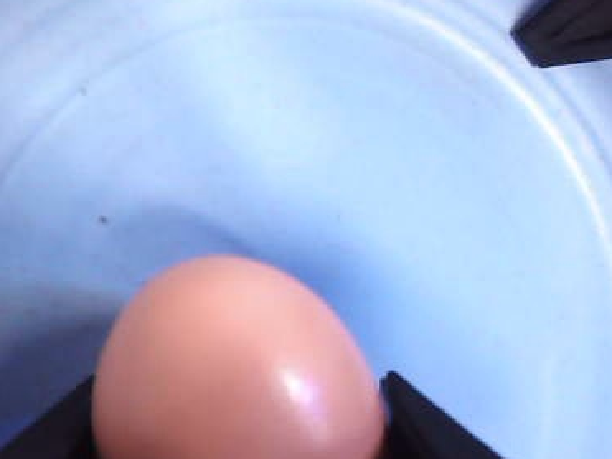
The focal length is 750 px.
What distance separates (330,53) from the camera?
0.158 meters

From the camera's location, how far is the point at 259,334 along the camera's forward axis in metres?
0.099

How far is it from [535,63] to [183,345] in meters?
0.109

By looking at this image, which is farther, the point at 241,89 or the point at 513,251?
the point at 513,251

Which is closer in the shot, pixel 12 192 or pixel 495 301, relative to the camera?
pixel 12 192

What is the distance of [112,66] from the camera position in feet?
0.466

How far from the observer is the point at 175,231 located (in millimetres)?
145

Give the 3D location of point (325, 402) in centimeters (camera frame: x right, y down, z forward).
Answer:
(0.3, 2.2, 9.9)

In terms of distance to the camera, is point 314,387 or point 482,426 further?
point 482,426

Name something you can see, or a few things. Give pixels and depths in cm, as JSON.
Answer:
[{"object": "egg", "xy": [238, 431], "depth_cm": 9.3}, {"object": "plate", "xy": [367, 66], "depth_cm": 16.1}]

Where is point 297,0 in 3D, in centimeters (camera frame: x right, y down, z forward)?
(-0.2, -4.7, 15.4)

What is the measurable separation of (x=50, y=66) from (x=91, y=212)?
0.091 feet

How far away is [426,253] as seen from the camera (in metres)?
0.165

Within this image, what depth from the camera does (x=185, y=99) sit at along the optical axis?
14.6 centimetres

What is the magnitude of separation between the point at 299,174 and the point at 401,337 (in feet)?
0.134

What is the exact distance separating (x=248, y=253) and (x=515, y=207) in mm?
63

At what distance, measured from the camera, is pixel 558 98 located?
0.568 feet

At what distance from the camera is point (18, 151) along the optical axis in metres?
0.134
